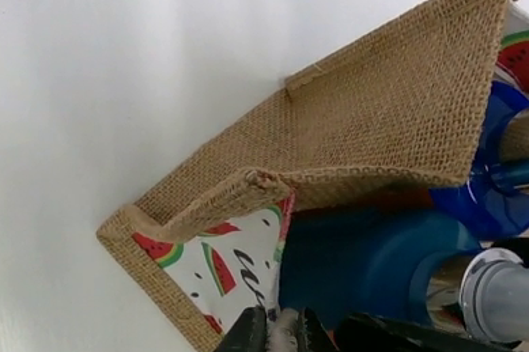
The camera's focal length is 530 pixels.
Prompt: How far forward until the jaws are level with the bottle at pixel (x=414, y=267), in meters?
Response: 0.015 m

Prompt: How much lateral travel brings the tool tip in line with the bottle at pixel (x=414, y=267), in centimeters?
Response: 3.9 cm to the right

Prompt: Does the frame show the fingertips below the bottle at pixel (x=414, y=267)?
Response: yes

